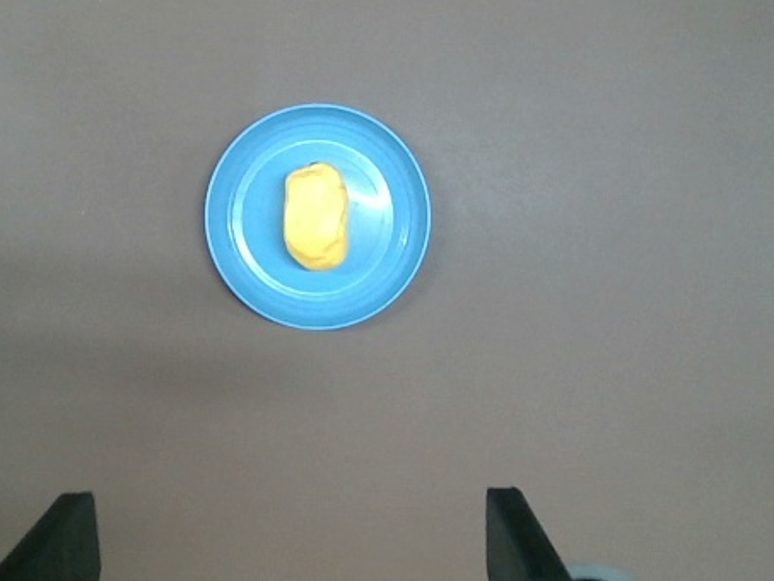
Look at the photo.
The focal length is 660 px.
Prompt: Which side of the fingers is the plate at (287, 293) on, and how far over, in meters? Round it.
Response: Left: 0.03 m.

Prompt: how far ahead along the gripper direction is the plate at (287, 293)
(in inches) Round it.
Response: 17 in.

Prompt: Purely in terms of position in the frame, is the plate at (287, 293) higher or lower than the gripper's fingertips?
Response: Higher.

